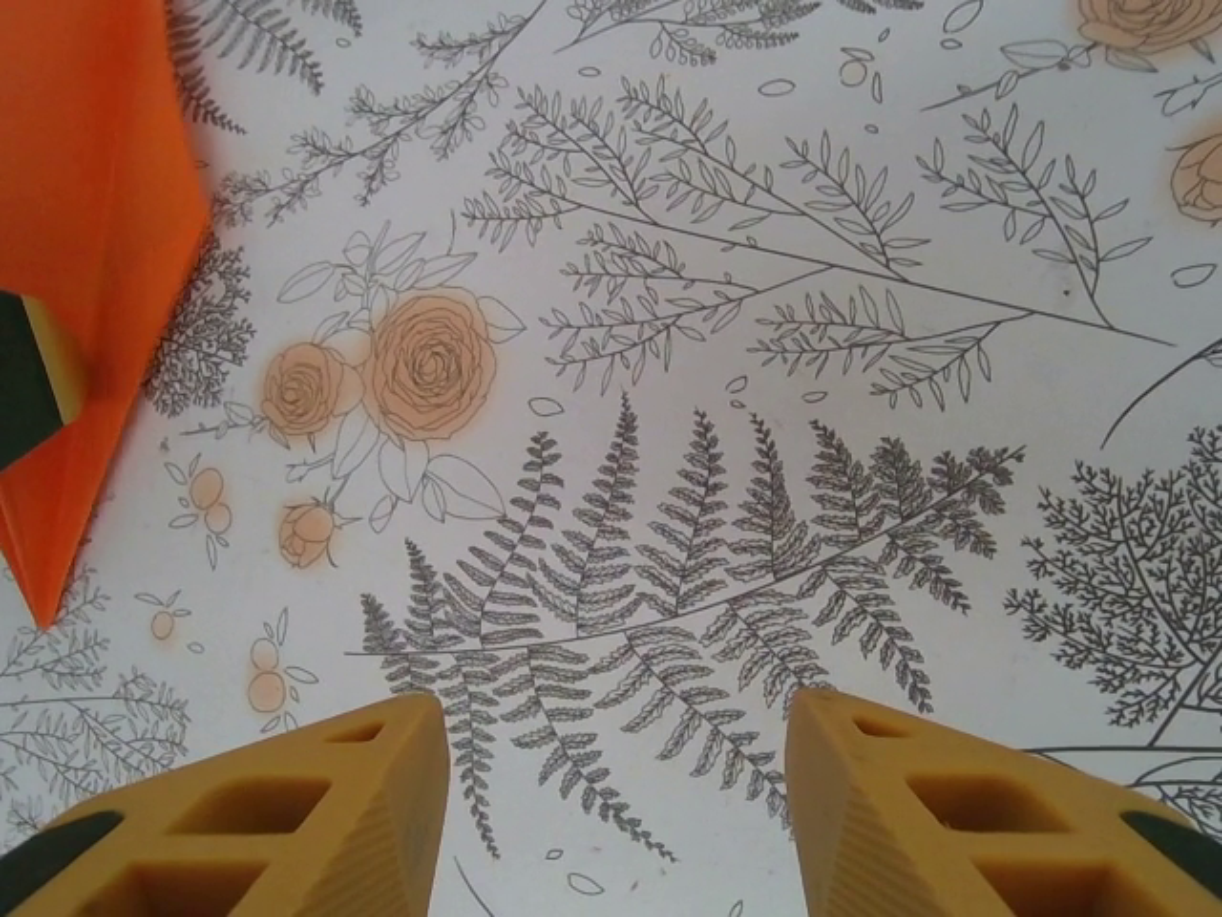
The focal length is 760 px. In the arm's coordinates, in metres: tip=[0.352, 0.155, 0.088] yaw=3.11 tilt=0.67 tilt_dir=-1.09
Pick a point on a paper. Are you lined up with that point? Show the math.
Paper: pixel (638, 371)
Where the gripper would land, going straight down: (741, 652)
Error right in the picture ≈ -0.022 m
Error up in the picture ≈ 0.063 m
Picture right, in the arm's axes = (cos(yaw), sin(yaw)) = (cos(3.11), sin(3.11)) = (-1.000, 0.032)
Picture up, in the arm's axes = (-sin(yaw), cos(yaw)) = (-0.032, -1.000)
Move = error right × picture right + error up × picture up = -0.022 × (-1.000, 0.032) + 0.063 × (-0.032, -1.000) = (0.020, -0.064) m
New position = tip + move = (0.352, 0.155) + (0.020, -0.064) = (0.372, 0.091) m
Length of the move = √(0.020² + (-0.064)²) = 0.067 m
Lined up (within 0.02 m)? 0.067 ≥ 0.02, so no
